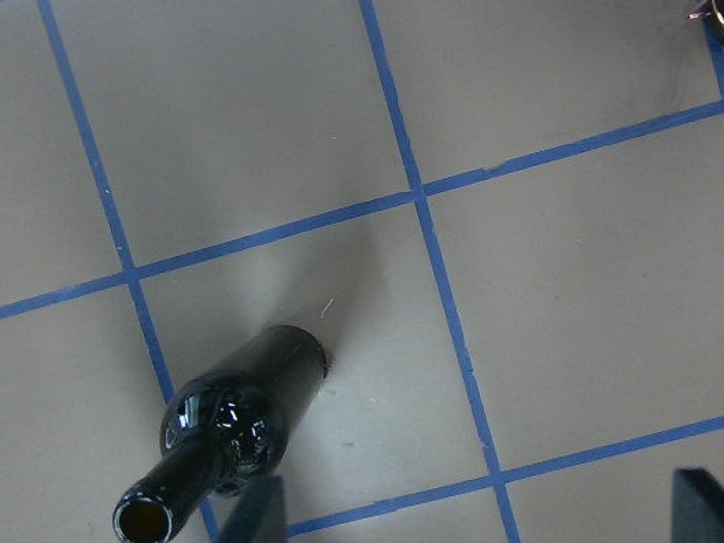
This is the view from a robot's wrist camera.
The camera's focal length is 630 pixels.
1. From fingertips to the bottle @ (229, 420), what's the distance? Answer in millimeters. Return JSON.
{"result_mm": 221}
